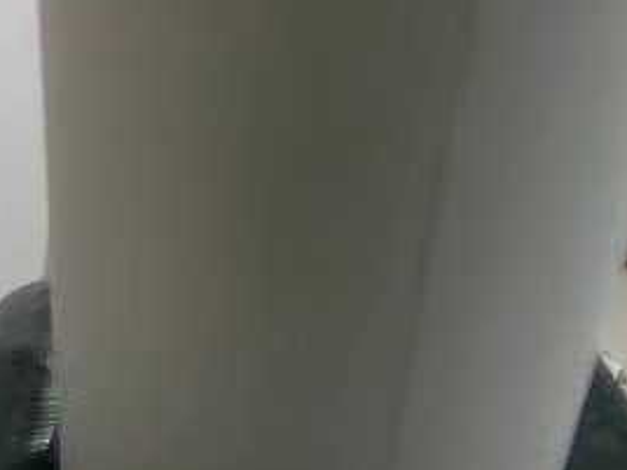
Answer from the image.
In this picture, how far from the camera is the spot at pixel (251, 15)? about 5.3cm
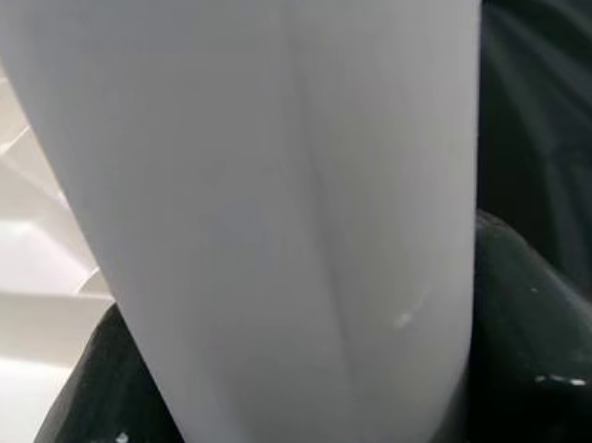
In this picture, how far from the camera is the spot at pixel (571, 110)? about 31.8cm
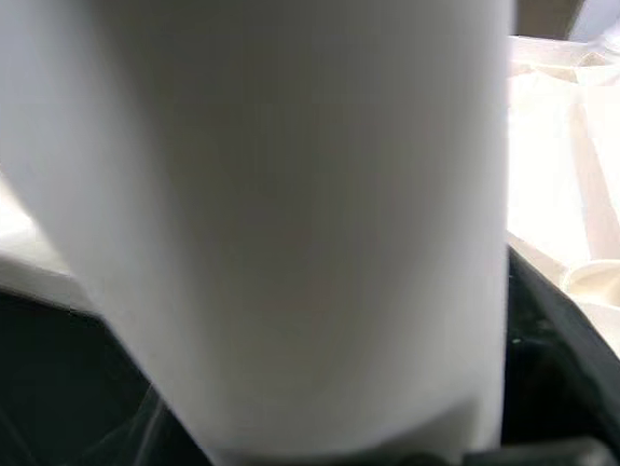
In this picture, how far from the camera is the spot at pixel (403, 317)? about 5.9cm
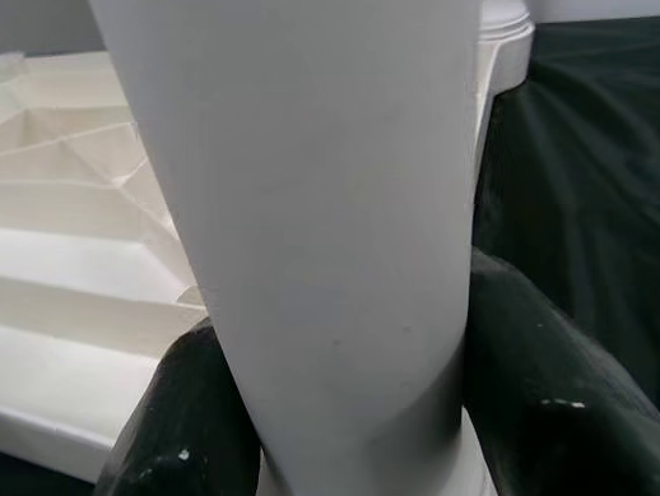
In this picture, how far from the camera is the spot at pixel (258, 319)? about 5.9cm
